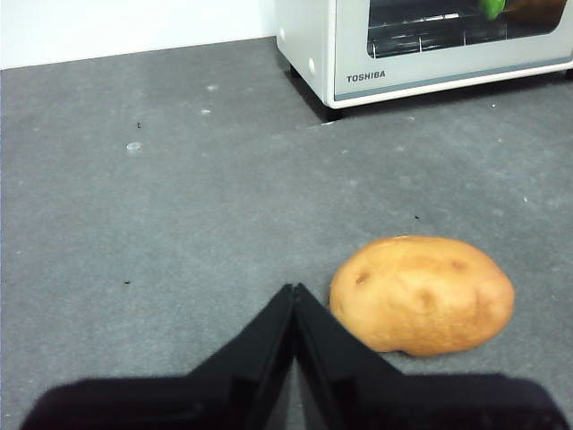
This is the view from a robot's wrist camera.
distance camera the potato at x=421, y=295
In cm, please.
19.9 cm.
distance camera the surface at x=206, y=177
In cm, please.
37.5 cm.
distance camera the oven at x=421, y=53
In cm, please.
40.6 cm.
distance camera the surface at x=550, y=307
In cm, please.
24.9 cm.
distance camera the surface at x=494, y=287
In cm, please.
20.1 cm.
